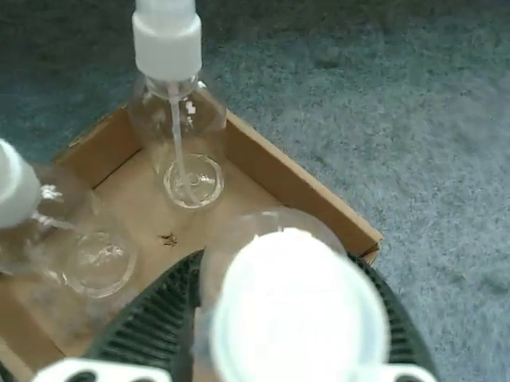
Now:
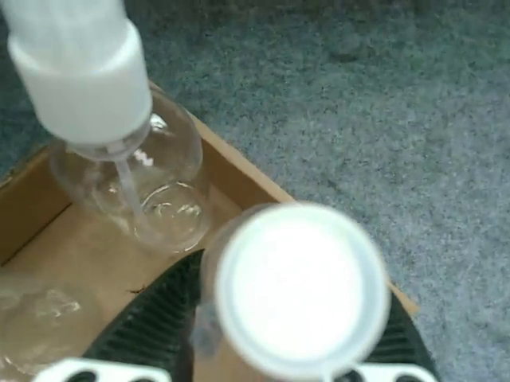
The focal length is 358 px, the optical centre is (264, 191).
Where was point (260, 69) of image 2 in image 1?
[261, 73]
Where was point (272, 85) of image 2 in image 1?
[271, 85]
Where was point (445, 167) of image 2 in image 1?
[409, 148]
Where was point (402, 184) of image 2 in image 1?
[374, 160]
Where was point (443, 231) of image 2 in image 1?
[408, 196]
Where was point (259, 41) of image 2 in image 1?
[260, 51]
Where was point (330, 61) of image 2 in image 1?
[316, 67]
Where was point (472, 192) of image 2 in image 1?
[430, 167]
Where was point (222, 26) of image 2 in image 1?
[231, 40]
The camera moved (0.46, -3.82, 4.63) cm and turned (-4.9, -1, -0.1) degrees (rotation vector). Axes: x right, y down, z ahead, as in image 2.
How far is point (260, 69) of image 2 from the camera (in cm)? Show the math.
In image 1: (261, 73)
Lens distortion: small
Without the rotation = (261, 73) rotated by (4.9, 1, 0.1) degrees = (267, 38)
Disparity in y = 38 - 69 = -31 px
Pixels from centre = 38 - 191 = -153 px
Depth = (focal length * move down - pixels from centre * move ahead) / disparity = (358 * (-3.82) - (-153) * 4.63) / (-31) = (-1367.56 - (-708.39)) / (-31) = -659.17 / (-31) = 21.3 cm
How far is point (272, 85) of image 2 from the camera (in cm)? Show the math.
In image 1: (271, 85)
Lens distortion: small
Without the rotation = (271, 85) rotated by (4.9, 1, 0.1) degrees = (278, 51)
Disparity in y = 51 - 85 = -34 px
Pixels from centre = 51 - 191 = -140 px
Depth = (focal length * move down - pixels from centre * move ahead) / disparity = (358 * (-3.82) - (-140) * 4.63) / (-34) = (-1367.56 - (-648.2)) / (-34) = -719.36 / (-34) = 21.2 cm
